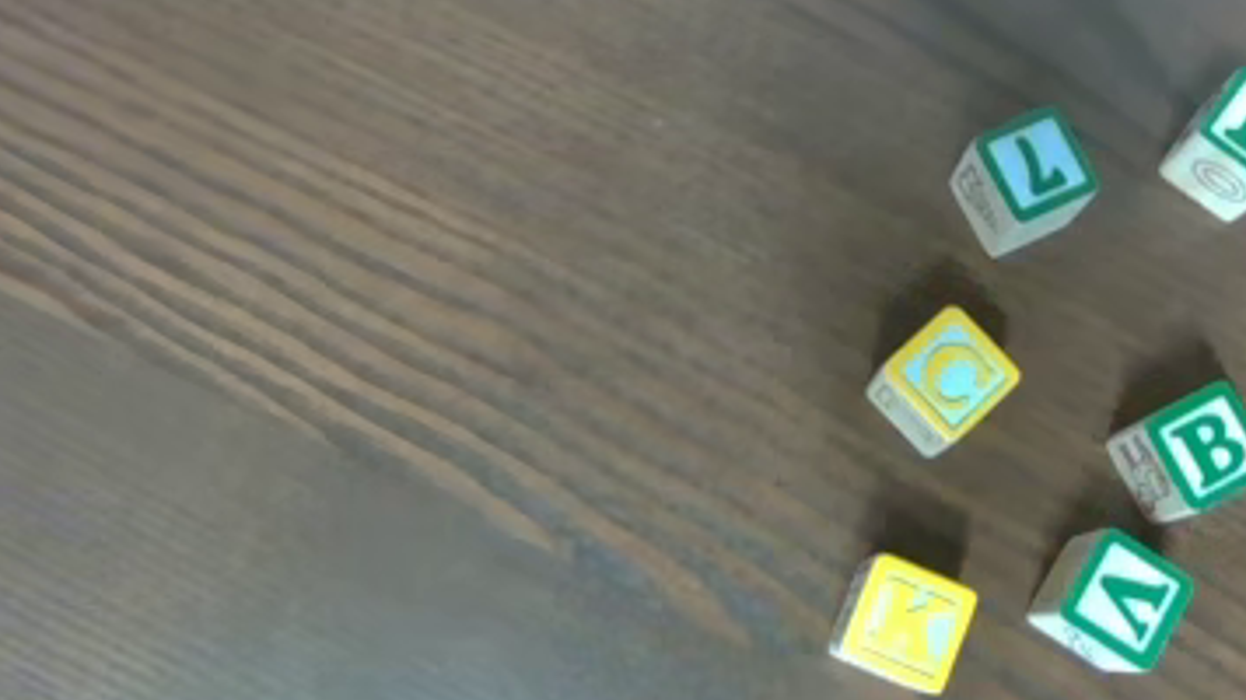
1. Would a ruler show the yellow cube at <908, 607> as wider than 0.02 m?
yes
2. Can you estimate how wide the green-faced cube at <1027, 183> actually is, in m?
0.039 m
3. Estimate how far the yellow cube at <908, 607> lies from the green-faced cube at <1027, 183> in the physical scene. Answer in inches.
5.1 in
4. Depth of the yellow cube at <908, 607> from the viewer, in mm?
309 mm
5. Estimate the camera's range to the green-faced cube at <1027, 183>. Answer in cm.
33.4 cm
